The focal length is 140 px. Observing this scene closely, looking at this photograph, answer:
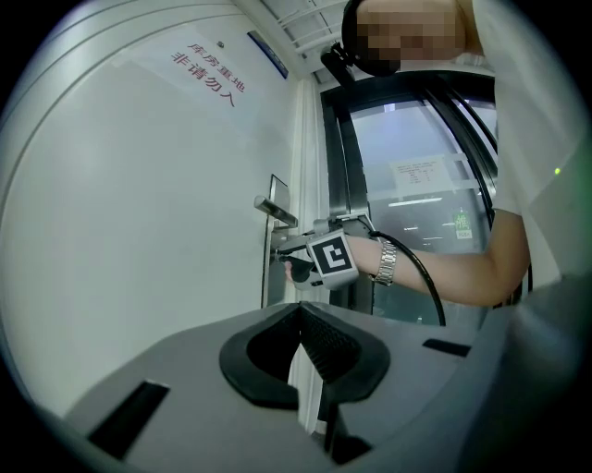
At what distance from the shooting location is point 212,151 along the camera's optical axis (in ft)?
0.665

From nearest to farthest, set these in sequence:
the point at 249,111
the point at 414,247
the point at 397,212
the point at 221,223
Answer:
1. the point at 221,223
2. the point at 249,111
3. the point at 414,247
4. the point at 397,212

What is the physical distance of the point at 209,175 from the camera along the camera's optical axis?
0.660 feet

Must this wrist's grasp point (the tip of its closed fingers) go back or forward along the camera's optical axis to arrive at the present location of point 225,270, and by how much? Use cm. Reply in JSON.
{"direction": "forward", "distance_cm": 10.7}

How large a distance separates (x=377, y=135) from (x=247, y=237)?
1.045 metres

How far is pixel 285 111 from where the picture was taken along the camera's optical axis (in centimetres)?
42.7

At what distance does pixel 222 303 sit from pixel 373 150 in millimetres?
1043

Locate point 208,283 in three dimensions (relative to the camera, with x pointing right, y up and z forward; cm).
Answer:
(-13.5, -7.4, 18.8)

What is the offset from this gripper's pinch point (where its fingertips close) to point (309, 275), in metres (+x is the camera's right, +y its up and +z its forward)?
(0.012, -0.009, 0.098)

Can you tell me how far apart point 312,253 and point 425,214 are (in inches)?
28.37

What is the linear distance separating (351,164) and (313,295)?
80.6cm

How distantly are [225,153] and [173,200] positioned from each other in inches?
5.31

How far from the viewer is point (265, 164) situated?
1.070 ft

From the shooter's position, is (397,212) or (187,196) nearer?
(187,196)

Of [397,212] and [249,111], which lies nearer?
[249,111]

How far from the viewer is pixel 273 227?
0.317 m

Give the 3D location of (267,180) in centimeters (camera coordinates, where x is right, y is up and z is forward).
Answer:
(-7.1, 13.5, 33.0)

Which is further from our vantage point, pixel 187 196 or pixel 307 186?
pixel 307 186

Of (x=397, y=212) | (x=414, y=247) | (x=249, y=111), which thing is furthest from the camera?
(x=397, y=212)

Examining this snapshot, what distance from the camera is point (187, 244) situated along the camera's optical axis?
167 millimetres

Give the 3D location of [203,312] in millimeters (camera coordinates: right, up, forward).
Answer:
(-140, -118, 173)

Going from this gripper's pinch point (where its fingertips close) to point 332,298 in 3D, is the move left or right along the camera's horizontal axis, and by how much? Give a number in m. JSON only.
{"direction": "right", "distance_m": 0.159}

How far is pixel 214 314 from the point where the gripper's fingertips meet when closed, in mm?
174

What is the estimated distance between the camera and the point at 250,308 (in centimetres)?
25.0

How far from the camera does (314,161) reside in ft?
1.623

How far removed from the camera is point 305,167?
1.464ft

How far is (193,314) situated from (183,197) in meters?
0.170
